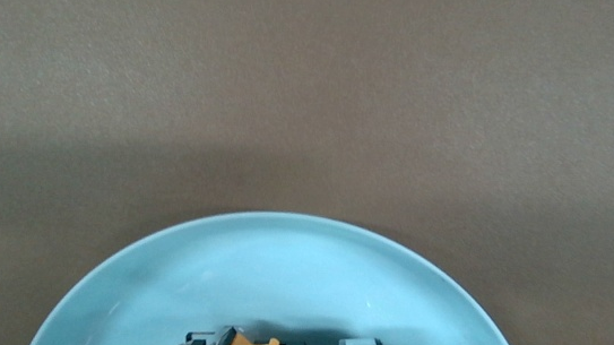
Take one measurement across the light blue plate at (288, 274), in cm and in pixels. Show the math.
Physical size ≈ 14.8 cm
Edges: (40, 330), (491, 321)
Size in the image = √((491 − 40)² + (330 − 321)²) = 451 px
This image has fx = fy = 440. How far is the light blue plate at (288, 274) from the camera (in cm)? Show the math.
Depth = focal length × physical size ÷ size in the image = 440 × 14.8 ÷ 451 = 14.4 cm
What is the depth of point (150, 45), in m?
0.150
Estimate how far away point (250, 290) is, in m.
0.156
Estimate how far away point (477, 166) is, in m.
0.152
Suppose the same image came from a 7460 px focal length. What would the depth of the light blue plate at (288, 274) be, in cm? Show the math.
Depth = focal length × physical size ÷ size in the image = 7460 × 14.8 ÷ 451 = 244.8 cm
